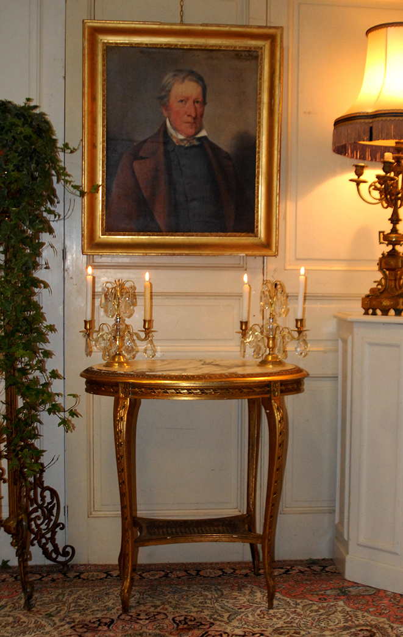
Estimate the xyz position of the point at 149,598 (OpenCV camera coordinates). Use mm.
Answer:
(-214, 1157, 2371)

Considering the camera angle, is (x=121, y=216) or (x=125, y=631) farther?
(x=121, y=216)

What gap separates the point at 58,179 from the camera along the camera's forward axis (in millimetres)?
2613

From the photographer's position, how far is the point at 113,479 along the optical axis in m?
2.75

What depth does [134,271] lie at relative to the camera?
2734 mm

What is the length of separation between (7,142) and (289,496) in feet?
6.69

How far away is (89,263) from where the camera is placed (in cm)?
271

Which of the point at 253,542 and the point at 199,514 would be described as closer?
the point at 253,542

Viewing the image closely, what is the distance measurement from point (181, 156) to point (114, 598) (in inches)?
76.8

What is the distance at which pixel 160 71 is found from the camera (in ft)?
8.68

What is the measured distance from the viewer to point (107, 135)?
2641mm

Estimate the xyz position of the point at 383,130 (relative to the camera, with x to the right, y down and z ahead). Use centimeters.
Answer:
(75, -77, 235)

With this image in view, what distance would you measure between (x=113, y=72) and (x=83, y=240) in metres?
0.78

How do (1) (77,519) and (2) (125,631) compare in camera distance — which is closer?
(2) (125,631)

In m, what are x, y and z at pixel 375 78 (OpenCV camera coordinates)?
(0.74, -1.02, 2.45)

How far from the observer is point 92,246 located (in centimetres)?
266

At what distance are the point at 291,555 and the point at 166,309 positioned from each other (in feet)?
4.40

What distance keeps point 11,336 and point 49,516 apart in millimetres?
915

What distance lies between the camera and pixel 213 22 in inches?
107

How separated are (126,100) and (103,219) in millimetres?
554

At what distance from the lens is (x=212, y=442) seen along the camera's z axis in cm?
279
